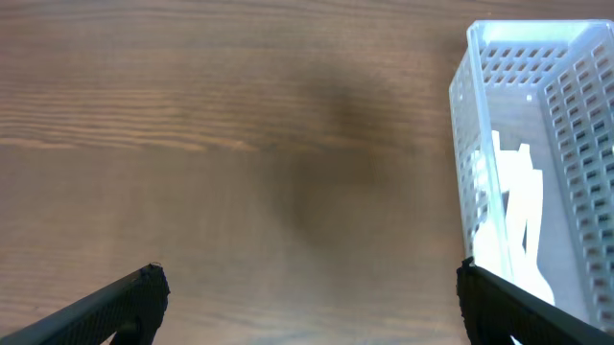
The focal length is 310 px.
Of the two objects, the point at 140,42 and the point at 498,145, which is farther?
the point at 140,42

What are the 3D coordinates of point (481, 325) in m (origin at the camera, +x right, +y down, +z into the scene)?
(0.047, 0.042, 0.084)

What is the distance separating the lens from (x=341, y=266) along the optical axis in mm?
307

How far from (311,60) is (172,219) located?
0.248 metres

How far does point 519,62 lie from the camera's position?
1.055ft

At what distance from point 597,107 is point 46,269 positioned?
562mm

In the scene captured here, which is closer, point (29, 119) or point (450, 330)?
point (450, 330)

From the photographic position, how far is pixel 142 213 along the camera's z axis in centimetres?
33.4

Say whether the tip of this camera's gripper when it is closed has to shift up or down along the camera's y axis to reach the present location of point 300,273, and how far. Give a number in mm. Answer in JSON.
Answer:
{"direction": "down", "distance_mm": 65}

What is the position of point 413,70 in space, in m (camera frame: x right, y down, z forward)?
(0.126, -0.125, 0.377)

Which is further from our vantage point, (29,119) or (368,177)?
(29,119)

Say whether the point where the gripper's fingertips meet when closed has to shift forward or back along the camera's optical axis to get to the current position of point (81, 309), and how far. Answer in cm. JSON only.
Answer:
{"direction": "back", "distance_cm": 3.0}

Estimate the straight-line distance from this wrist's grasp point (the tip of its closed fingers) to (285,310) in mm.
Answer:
225

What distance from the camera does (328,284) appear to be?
303 mm

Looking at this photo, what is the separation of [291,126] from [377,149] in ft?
0.332

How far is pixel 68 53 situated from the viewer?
0.413 metres

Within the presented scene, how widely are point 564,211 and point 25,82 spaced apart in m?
0.652

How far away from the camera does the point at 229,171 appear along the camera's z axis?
34.5 centimetres

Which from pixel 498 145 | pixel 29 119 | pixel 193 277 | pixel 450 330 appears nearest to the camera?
pixel 450 330

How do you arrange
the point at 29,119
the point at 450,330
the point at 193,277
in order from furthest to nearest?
the point at 29,119 → the point at 193,277 → the point at 450,330

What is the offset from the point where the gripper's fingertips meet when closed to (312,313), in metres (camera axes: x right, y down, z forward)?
(0.004, 0.100, 0.199)

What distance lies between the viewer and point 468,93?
294 mm

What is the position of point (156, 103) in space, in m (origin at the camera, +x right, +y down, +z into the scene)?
(-0.186, -0.085, 0.379)

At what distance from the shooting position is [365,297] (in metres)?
0.297

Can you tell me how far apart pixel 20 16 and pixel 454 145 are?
60.8 centimetres

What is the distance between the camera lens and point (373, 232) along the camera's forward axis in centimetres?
31.7

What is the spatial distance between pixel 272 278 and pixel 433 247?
0.162 meters
